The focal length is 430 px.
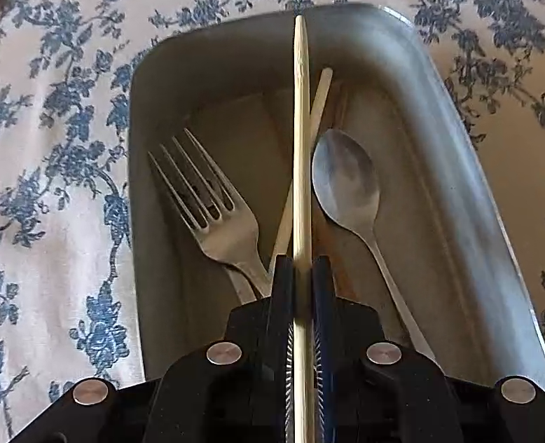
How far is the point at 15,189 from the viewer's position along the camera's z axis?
21.5cm

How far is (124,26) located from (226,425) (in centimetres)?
25.8

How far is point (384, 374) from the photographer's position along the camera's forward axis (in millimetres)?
77

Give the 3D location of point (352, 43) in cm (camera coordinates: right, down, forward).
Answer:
(3.7, -8.3, 18.7)

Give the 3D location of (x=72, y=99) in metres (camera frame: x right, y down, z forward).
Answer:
(-0.122, -0.069, 0.233)

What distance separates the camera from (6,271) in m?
0.195

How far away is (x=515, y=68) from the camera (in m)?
0.212

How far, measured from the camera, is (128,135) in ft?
0.494

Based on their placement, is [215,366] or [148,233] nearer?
[215,366]

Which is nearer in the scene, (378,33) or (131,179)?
(131,179)

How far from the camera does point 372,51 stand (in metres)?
0.189

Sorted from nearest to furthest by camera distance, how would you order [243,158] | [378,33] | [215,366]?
[215,366] → [378,33] → [243,158]

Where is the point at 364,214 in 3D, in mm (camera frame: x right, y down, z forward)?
(40, -3, 185)

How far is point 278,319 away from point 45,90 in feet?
0.749

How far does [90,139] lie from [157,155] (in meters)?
0.072

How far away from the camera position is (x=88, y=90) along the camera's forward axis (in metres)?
0.234

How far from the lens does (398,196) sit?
0.191m

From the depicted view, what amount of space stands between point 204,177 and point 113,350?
0.088 meters

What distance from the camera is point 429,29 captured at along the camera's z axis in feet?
0.745

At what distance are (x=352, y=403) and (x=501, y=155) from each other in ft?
0.553

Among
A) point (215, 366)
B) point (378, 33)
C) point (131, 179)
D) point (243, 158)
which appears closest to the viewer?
point (215, 366)

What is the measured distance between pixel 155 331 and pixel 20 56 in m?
0.239

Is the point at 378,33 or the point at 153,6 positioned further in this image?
the point at 153,6
